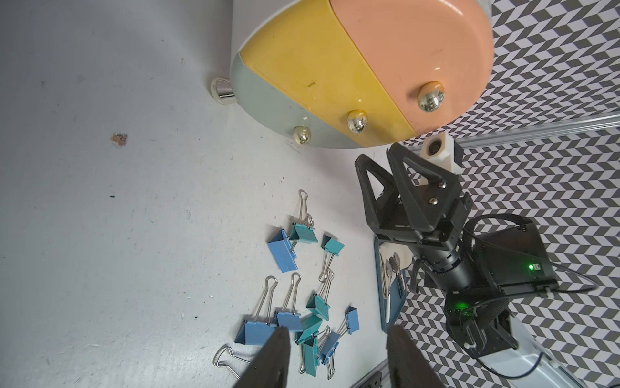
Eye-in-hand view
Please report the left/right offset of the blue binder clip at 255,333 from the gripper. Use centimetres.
9.2 centimetres to the left.
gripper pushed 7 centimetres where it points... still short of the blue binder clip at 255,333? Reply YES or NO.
YES.
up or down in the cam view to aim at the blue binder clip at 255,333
Down.
